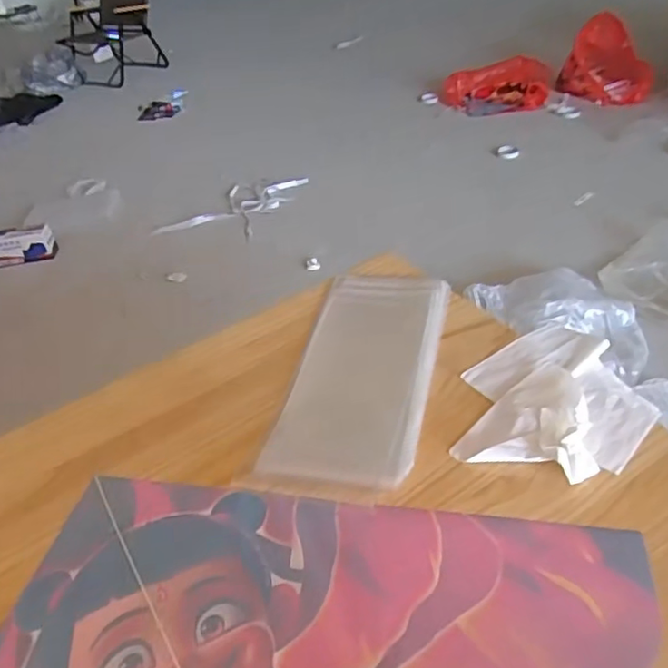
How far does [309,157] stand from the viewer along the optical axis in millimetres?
2258

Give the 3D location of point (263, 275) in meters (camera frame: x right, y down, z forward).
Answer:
(-0.211, -0.175, 1.756)

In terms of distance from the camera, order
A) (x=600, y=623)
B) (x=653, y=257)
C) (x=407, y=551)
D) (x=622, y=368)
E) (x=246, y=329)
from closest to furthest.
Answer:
(x=600, y=623), (x=407, y=551), (x=246, y=329), (x=622, y=368), (x=653, y=257)

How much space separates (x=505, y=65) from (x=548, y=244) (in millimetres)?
1058

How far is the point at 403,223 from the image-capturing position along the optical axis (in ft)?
6.154

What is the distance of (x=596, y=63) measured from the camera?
2.190 metres

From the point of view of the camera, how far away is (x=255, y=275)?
69.42 inches

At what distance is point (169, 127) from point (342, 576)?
2.575 metres

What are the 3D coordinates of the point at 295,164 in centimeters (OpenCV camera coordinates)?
(-14.6, -64.2, 222.2)

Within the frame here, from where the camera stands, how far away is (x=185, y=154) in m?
2.430

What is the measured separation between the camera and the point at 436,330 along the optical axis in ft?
2.321

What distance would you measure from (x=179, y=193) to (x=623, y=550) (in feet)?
6.633

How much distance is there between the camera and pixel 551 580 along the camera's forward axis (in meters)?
0.475

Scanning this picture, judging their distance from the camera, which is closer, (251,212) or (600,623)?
(600,623)

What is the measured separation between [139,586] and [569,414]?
427 mm

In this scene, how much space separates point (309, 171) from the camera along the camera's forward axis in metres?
2.150

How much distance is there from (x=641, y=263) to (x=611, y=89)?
0.975 m

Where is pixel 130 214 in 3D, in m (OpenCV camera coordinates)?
(-0.735, -0.430, 2.113)

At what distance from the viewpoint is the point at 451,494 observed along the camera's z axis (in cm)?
55.0

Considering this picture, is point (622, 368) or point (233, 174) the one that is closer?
point (622, 368)

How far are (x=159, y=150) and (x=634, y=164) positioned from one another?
1812 millimetres

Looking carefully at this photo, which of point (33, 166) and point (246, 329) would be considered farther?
point (33, 166)

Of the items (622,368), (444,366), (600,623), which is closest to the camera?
(600,623)
